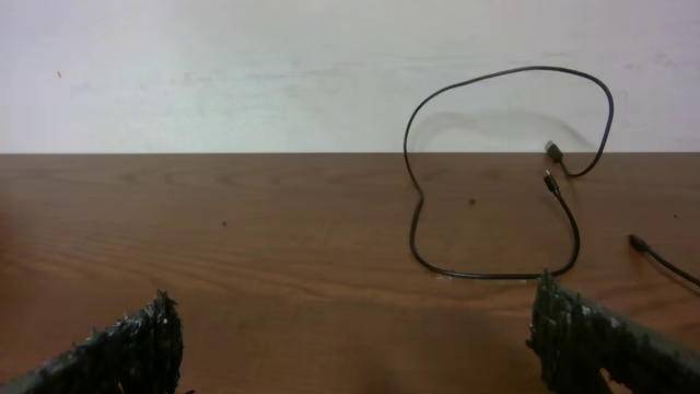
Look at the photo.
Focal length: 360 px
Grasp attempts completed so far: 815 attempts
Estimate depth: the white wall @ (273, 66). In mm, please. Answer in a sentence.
The distance between the lens and the white wall @ (273, 66) is 591 mm.
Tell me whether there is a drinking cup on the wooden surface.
No, there isn't
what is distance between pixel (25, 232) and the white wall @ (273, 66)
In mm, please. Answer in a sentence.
The segment joining pixel (25, 232) and the white wall @ (273, 66) has a length of 437 mm.
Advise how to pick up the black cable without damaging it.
Grip it gently, without sharp bends
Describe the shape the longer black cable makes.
A loose, open loop
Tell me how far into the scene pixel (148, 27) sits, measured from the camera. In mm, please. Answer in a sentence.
The scene depth at pixel (148, 27) is 600 mm.
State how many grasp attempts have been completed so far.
So far, 815 grasp attempts have been completed.
